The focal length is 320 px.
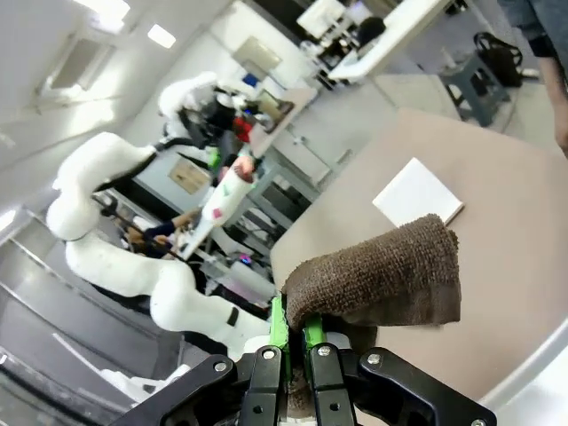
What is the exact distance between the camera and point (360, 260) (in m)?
0.12

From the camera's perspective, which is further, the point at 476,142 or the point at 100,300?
the point at 100,300

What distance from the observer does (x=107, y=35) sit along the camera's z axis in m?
2.38

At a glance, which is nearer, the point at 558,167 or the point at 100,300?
the point at 558,167

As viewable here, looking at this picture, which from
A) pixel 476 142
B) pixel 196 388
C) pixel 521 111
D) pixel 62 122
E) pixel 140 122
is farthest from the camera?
pixel 140 122

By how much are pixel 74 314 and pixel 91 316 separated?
0.22 meters

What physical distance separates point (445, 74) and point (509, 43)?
663 millimetres

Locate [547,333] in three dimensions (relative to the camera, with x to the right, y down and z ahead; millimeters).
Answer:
(293, 126, 260)

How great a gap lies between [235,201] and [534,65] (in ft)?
7.30

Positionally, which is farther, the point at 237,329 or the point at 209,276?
the point at 209,276

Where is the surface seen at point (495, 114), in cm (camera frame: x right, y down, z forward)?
(137.6, -68.7, 172.5)

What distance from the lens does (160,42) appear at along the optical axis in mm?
3692

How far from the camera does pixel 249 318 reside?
858mm

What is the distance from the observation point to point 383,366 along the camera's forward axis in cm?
9.2

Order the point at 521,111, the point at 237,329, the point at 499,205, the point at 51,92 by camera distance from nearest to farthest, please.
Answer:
the point at 499,205 < the point at 237,329 < the point at 521,111 < the point at 51,92

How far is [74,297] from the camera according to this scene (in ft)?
9.83

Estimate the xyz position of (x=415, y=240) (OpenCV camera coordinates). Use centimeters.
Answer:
(5.1, 0.8, 11.8)

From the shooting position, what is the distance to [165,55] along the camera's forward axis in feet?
14.05

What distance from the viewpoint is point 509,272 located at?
34.9cm

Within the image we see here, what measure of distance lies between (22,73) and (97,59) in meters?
1.10

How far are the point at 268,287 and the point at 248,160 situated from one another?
2.01 metres

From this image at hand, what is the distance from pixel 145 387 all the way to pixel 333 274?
1159 millimetres

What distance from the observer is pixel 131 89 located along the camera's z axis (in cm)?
402.7
